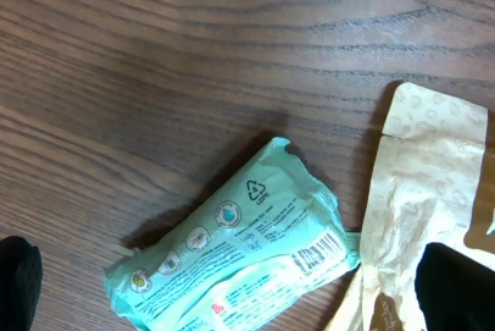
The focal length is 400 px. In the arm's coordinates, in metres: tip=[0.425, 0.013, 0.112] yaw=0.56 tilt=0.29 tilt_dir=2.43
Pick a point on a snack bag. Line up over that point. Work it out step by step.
Snack bag: at (261, 246)
Going straight down, the gripper lands at: (241, 145)
Error right in the image ≈ 0.012 m
Error up in the image ≈ -0.044 m
Image right, in the arm's axes = (cos(yaw), sin(yaw)) = (cos(0.56), sin(0.56)) = (0.847, 0.531)
Image up, in the arm's axes = (-sin(yaw), cos(yaw)) = (-0.531, 0.847)
Move = error right × image right + error up × image up = 0.012 × (0.847, 0.531) + (-0.044) × (-0.531, 0.847) = (0.034, -0.031) m
New position = tip + move = (0.425, 0.013) + (0.034, -0.031) = (0.459, -0.018) m
Distance to move = √(0.034² + (-0.031)²) = 0.046 m
Lined up before moving (within 0.02 m)? 0.046 ≥ 0.02, so no
